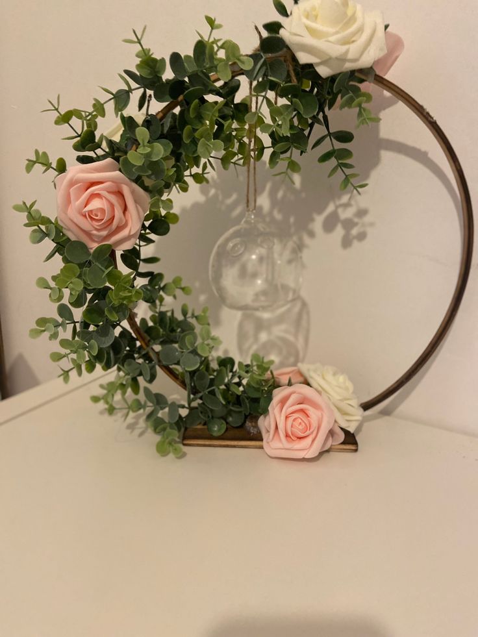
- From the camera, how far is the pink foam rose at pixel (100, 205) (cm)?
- It's about 52.1 cm away.
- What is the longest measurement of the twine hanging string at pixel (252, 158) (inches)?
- Maybe 4.0 in.
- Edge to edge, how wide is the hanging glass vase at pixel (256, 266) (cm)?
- I'd estimate 7.8 cm.
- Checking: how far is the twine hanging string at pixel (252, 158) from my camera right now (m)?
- The camera is 0.620 m from the twine hanging string at pixel (252, 158).
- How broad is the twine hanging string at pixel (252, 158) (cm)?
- Close to 0.6 cm.
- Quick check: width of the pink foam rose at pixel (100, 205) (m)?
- Maybe 0.068 m.
